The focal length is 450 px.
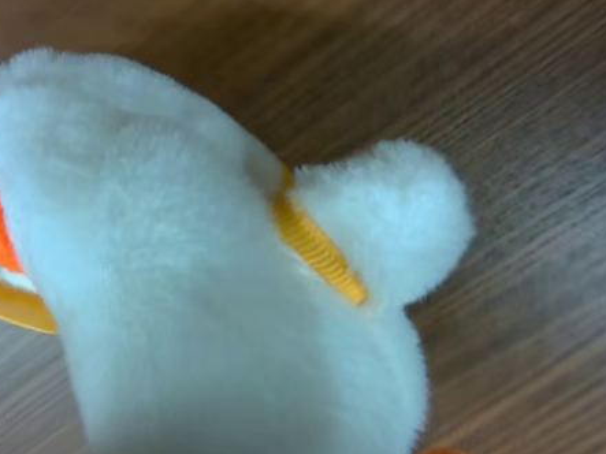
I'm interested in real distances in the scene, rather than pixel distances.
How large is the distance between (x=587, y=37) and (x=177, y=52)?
108 millimetres

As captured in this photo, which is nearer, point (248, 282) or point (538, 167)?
point (248, 282)

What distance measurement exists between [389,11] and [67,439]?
16.0 cm

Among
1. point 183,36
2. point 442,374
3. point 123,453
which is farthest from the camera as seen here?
point 442,374

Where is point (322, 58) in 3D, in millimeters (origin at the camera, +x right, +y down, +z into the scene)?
(5, -45, 119)

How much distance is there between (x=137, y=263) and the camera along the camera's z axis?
5.9 centimetres

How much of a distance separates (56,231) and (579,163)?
132mm

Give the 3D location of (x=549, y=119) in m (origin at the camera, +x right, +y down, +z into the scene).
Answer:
(0.066, -0.029, 0.127)

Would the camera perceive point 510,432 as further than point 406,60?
Yes

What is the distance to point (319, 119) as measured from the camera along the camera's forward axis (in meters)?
0.122

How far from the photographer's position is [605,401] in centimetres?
14.4

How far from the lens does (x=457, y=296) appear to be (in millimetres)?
134

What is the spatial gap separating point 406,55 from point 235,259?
86 millimetres

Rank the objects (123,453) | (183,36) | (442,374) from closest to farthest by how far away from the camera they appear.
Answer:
(123,453) → (183,36) → (442,374)

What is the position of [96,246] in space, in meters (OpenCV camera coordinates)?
(-0.029, 0.003, 0.059)

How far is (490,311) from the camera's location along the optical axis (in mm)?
136

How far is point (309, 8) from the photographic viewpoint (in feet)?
0.384

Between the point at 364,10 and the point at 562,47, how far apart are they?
0.175ft

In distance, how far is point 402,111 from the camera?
12.3 cm

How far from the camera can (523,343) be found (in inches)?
5.46

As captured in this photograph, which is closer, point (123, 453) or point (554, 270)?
point (123, 453)

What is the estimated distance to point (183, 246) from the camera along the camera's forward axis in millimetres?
60
